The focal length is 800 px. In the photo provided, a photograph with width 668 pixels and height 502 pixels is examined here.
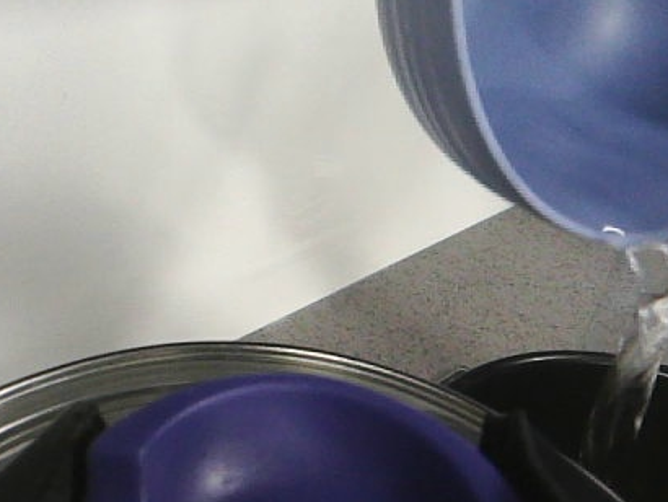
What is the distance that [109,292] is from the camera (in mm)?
411

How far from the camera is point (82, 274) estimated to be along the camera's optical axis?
39.1cm

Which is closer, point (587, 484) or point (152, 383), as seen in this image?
point (587, 484)

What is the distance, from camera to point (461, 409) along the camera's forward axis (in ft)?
0.60

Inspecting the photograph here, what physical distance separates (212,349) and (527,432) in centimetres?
9.8

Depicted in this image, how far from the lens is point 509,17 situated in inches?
9.85

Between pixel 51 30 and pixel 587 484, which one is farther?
pixel 51 30

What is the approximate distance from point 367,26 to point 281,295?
0.18m

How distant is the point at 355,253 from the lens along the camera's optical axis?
0.56m

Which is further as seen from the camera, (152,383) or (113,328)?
(113,328)

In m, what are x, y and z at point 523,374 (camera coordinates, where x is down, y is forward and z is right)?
(0.049, 0.327, 0.076)

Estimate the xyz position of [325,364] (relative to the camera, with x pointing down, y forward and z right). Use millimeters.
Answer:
(28, 199, -2)

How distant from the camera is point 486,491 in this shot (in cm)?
10.2

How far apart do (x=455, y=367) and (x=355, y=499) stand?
0.41m

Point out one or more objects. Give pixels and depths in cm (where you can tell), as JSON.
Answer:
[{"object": "steel-rimmed lid", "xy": [101, 390], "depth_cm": 16.7}, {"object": "thin water stream", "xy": [646, 321]}, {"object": "lighter-blue bowl", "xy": [605, 43], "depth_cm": 25.7}]

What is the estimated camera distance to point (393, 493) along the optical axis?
0.10 m

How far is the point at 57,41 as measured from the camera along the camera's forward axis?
12.62 inches

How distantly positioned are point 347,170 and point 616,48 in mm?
257
